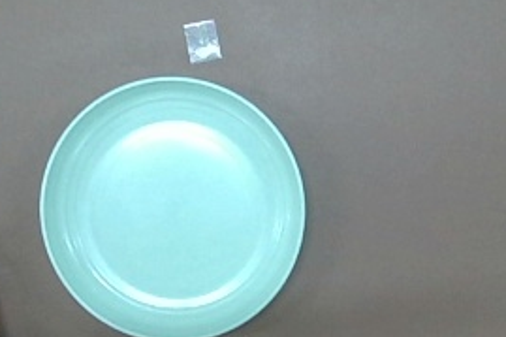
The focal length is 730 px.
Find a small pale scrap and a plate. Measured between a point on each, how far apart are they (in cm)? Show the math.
Small pale scrap: pixel (202, 32), depth ~ 55.4 cm
Plate: pixel (173, 194), depth ~ 56.0 cm
Difference across the image ~ 12.5 cm
Depth difference = 56.0 - 55.4 = 0.6 cm
Distance = sqrt(difference across the image**2 + depth difference**2) = sqrt(12.5**2 + 0.6**2) = 12.5 cm
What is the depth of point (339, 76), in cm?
55.7
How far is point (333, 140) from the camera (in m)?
0.56
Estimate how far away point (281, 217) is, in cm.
55.5
